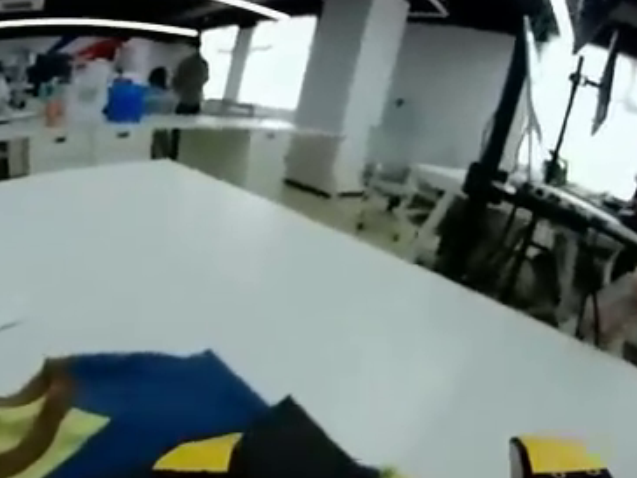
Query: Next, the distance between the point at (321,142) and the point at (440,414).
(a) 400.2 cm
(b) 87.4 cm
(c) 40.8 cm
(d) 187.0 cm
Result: (a) 400.2 cm
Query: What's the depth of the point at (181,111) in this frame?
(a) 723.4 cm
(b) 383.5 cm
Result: (b) 383.5 cm
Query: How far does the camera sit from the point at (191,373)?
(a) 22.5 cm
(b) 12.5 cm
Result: (a) 22.5 cm
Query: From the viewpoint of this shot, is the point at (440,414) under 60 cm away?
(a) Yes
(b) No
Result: (a) Yes
